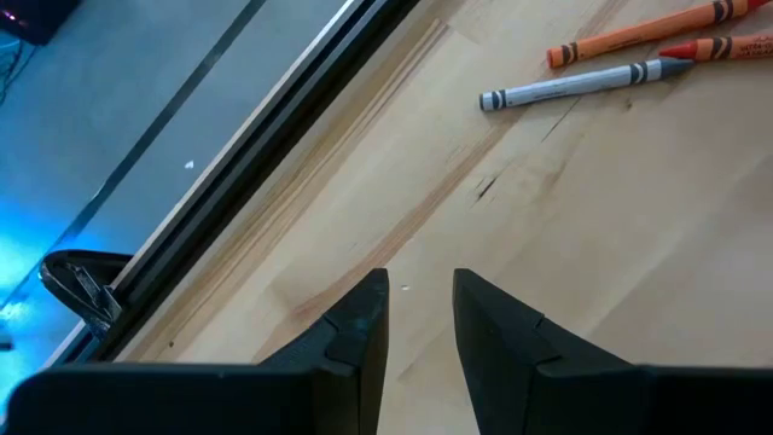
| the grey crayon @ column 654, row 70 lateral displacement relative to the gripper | 10.6 centimeters to the right |
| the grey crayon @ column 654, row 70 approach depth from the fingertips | 8.7 centimeters |
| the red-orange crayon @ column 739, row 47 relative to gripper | 13.6 centimeters to the right, 6.8 centimeters up and 8.0 centimeters forward |
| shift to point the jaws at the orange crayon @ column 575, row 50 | 7.8 centimeters to the right and 6.9 centimeters up |
